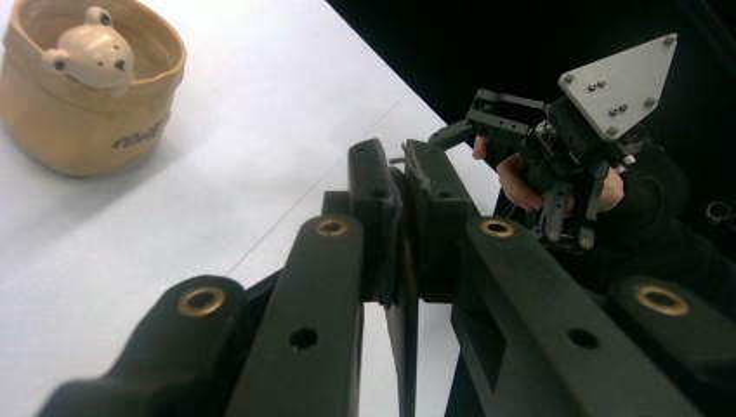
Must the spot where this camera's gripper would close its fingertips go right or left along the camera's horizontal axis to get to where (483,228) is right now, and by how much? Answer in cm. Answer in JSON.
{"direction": "right", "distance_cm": 2.0}

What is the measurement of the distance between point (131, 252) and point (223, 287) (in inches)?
7.71

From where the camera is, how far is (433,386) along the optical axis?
30.8 centimetres

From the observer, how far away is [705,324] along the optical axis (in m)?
0.058

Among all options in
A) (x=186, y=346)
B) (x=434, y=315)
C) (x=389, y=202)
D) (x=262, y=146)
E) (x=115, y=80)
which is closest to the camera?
(x=186, y=346)

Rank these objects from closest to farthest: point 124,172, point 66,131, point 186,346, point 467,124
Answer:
point 186,346
point 66,131
point 124,172
point 467,124

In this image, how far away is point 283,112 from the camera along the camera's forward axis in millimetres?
365

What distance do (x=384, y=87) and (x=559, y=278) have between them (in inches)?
18.73

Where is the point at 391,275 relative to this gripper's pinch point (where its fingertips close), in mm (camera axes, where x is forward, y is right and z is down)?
(-14, 1, 21)

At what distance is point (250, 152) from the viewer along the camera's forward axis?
316mm

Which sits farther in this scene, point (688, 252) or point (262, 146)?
point (688, 252)

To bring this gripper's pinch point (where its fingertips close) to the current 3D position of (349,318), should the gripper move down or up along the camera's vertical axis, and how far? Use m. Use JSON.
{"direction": "down", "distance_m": 0.022}

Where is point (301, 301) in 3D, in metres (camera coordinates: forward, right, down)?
(0.062, -0.011, 0.015)

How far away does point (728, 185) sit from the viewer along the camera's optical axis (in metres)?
1.195

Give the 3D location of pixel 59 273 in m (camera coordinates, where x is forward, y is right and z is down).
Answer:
(0.197, -0.163, 0.034)

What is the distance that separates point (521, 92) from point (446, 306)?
86.0cm

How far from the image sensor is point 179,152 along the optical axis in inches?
10.86

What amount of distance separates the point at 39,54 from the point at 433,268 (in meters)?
0.202

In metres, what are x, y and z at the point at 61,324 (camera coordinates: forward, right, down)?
(0.188, -0.154, 0.058)

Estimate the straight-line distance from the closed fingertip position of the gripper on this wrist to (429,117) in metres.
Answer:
0.464

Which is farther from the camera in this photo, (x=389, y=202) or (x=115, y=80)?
(x=115, y=80)

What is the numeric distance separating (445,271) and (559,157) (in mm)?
235

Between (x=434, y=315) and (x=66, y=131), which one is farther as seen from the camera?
(x=434, y=315)

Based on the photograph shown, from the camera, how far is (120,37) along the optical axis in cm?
17.0

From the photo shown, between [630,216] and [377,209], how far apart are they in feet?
1.139

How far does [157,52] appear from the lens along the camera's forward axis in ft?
0.766

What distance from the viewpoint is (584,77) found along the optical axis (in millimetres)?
239
